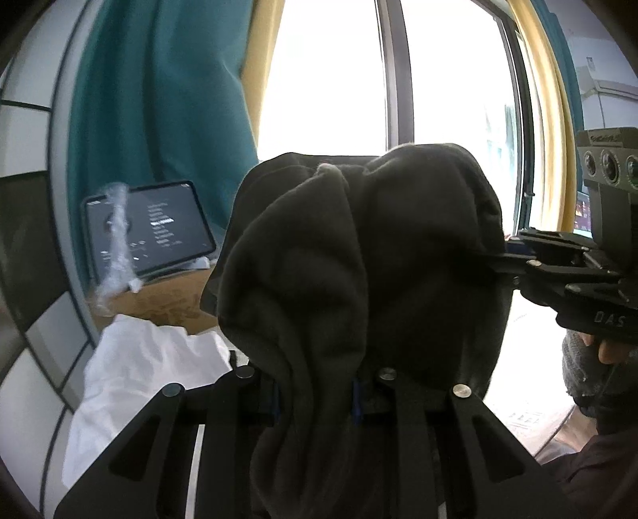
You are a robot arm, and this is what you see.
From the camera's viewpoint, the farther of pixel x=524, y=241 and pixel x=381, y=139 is pixel x=381, y=139.
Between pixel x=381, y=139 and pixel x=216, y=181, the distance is 53 cm.
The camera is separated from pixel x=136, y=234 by 31 cm.
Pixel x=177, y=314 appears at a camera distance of 36 cm.
